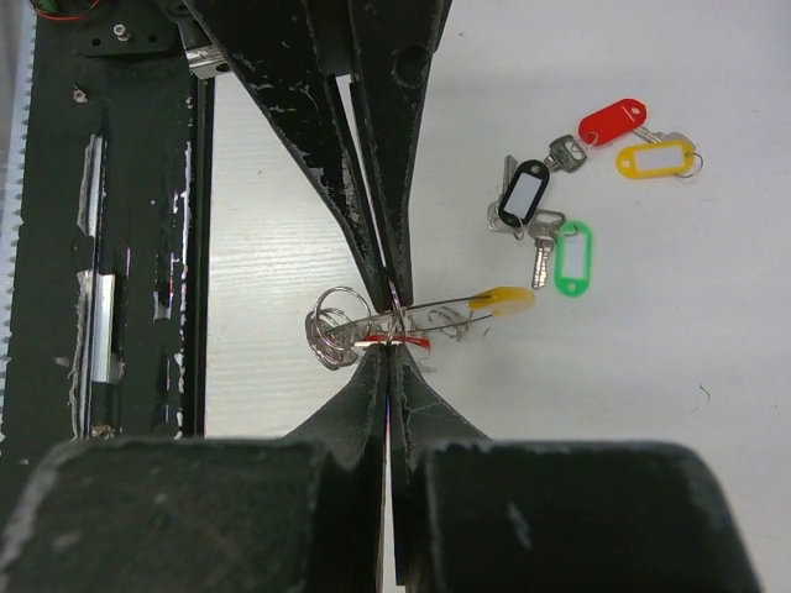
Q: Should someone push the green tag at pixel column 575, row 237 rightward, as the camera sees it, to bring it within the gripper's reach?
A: no
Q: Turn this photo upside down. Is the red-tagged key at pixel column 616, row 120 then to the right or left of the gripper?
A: left
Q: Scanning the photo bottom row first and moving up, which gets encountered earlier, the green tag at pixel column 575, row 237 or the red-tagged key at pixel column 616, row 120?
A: the green tag
